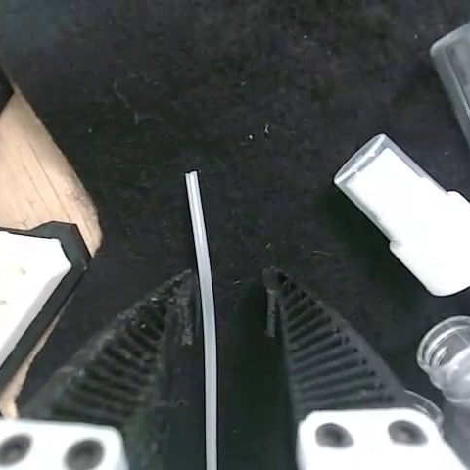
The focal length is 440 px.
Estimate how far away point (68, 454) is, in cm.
7.2
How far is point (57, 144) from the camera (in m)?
0.129
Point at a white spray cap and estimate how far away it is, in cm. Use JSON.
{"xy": [442, 239], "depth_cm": 11.1}
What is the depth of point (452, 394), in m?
0.110
